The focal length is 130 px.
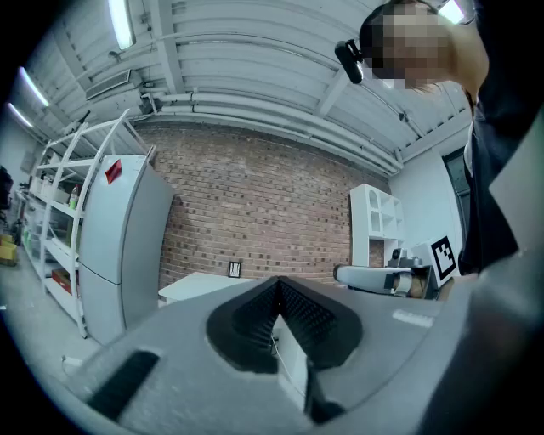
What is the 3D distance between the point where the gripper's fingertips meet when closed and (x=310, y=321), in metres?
0.05

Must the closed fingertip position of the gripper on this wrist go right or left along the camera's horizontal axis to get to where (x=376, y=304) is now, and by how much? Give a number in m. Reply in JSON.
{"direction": "right", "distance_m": 0.046}

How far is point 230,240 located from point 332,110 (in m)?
2.12

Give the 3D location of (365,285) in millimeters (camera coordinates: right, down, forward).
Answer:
(117, 93, 137)

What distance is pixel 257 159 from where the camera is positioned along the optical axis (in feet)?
4.82

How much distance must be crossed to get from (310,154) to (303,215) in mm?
915

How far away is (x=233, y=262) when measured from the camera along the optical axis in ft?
3.81

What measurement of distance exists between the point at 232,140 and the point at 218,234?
116.7 centimetres

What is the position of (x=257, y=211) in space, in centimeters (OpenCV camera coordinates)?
(-19.9, -3.2, 133.8)

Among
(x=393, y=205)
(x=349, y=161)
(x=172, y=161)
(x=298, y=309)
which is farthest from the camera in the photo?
(x=349, y=161)

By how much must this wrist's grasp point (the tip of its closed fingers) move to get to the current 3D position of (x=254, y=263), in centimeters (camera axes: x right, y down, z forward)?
(-22.1, 43.3, 111.1)

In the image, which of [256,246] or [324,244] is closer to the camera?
[256,246]

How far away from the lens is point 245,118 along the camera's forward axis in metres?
1.34

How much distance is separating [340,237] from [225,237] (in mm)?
1351

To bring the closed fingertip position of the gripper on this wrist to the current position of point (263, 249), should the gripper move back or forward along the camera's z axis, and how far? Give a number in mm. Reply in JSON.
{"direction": "forward", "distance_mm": 1162}

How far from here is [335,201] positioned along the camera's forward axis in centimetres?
161.1

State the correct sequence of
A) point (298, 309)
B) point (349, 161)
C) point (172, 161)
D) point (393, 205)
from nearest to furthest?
point (298, 309), point (172, 161), point (393, 205), point (349, 161)

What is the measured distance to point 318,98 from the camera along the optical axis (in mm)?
1301

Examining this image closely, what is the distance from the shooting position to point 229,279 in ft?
3.41

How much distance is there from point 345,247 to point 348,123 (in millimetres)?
1831

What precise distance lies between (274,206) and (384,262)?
6.075 feet

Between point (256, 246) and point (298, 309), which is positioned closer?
point (298, 309)

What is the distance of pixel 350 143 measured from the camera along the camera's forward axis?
1.54 metres

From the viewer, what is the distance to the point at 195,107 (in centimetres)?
113.0

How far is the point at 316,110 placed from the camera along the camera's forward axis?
1.43 metres

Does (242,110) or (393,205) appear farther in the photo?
(393,205)

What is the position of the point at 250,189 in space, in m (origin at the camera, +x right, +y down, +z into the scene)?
(-0.280, -0.275, 1.369)
